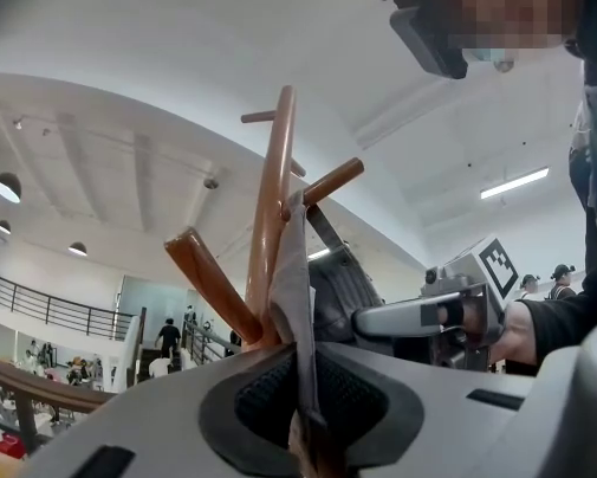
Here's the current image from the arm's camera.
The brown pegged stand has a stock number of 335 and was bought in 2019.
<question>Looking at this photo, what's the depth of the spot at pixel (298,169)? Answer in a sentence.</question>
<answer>From where the picture was taken, the spot at pixel (298,169) is about 27cm away.</answer>
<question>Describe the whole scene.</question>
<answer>A brown wooden stand with pegs rises in front of the camera, with grey and dark items hanging from it. On the right, a hand holds a device with a black-and-white square marker on it. Behind are a large white room with a curved railing, ceiling lights and several people in the background.</answer>
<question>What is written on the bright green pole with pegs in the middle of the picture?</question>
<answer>The pole with pegs is brown rather than green, and no writing can be seen on it.</answer>
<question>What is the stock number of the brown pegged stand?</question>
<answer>335</answer>
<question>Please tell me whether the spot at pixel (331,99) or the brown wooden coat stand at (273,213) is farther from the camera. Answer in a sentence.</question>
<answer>Comparing the spot at pixel (331,99) with the brown wooden coat stand at (273,213), the object at greater depth is the spot at pixel (331,99).</answer>
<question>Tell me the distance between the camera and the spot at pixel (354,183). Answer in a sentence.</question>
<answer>The range from the camera to the spot at pixel (354,183) is 169cm.</answer>
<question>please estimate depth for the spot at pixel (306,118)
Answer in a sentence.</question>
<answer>The camera is separated from the spot at pixel (306,118) by 155cm.</answer>
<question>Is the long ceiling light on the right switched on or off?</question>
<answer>Switched on</answer>
